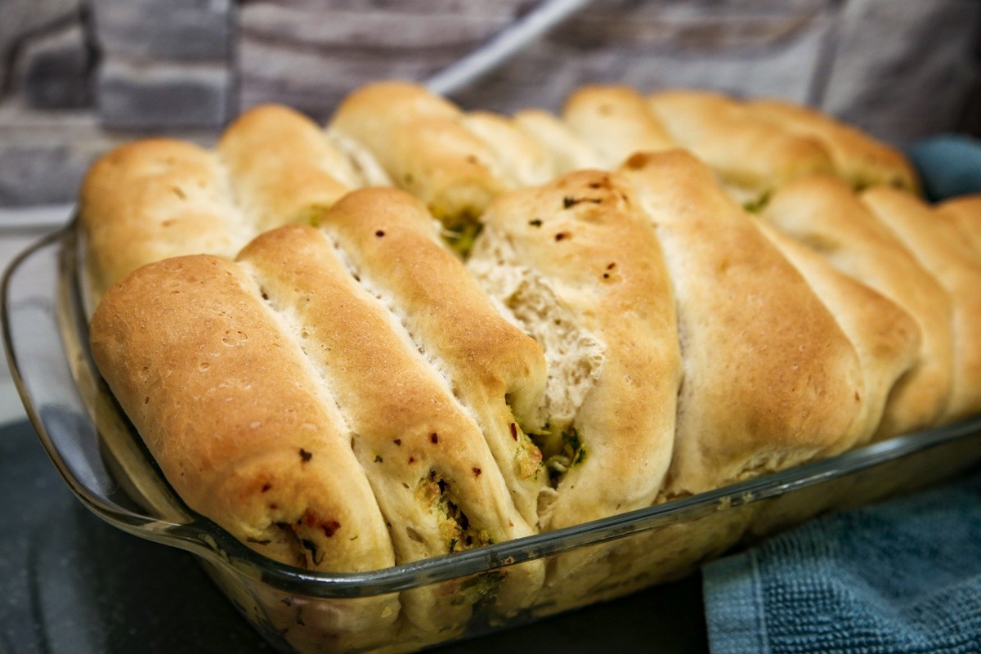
1. longest dimension the bread dough segment at (396,418)
Answer in centimeters. No need to be exact. Number only.
11
2. the pull-apart bread at (520,323) or the bread dough segment at (396,418) nearer to camera
bread dough segment
